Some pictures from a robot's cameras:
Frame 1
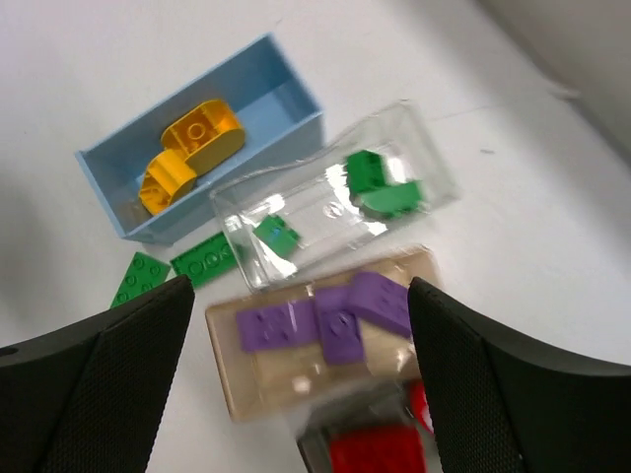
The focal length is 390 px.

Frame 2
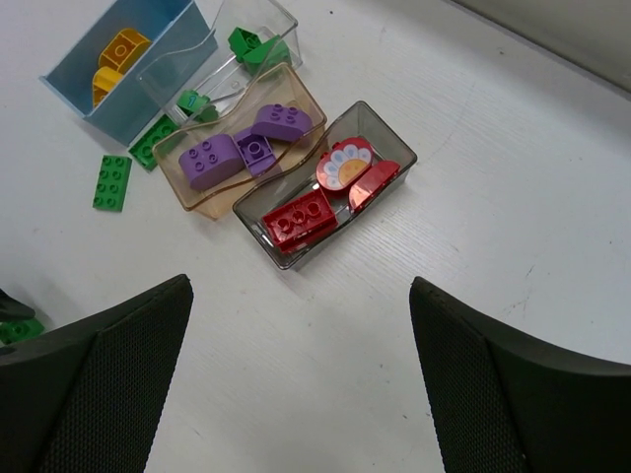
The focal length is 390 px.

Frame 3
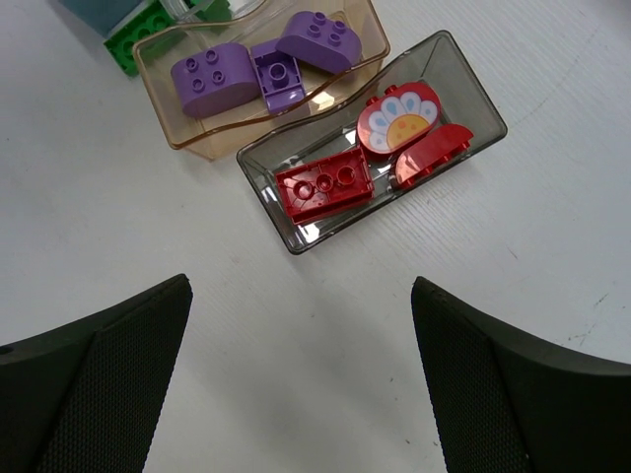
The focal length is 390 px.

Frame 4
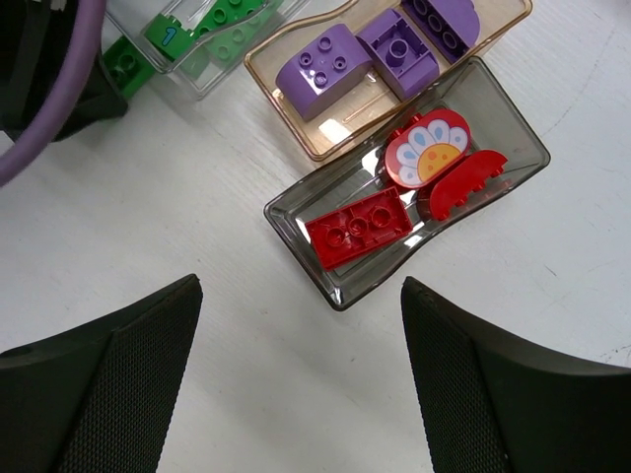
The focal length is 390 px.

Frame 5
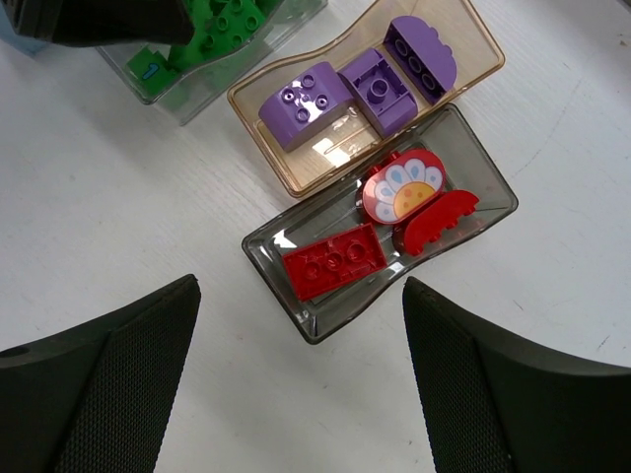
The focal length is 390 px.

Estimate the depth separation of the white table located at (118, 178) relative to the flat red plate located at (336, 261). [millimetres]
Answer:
41
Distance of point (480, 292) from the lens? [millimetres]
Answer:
306
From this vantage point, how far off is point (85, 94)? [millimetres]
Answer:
299
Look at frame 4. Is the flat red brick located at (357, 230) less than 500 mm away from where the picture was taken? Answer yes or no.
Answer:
Yes.
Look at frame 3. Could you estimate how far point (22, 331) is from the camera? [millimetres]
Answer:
338
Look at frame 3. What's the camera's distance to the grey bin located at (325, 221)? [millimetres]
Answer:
277
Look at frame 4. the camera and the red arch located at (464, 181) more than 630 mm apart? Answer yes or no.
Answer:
No.
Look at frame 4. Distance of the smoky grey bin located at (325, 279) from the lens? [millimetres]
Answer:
244
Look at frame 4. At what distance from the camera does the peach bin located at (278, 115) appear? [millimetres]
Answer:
296
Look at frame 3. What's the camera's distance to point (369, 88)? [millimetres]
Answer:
271
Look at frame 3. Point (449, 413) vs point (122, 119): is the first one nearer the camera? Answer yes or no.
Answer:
Yes.
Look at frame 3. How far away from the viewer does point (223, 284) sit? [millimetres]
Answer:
323
